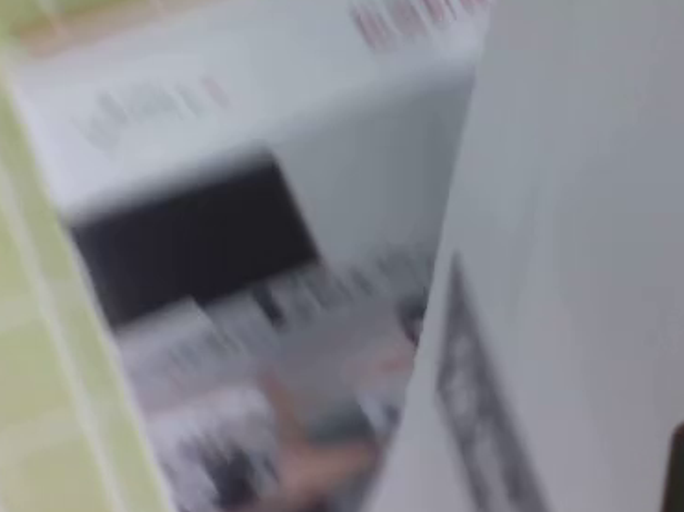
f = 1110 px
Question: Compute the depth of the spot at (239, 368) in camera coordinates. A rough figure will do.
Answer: 39 cm.

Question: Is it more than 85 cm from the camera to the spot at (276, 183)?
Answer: No.

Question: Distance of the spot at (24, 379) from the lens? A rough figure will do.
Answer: 42 cm.

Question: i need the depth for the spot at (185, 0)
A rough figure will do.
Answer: 42 cm.

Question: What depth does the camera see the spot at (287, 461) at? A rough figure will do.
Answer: 39 cm.

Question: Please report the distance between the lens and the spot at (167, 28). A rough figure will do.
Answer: 41 cm.

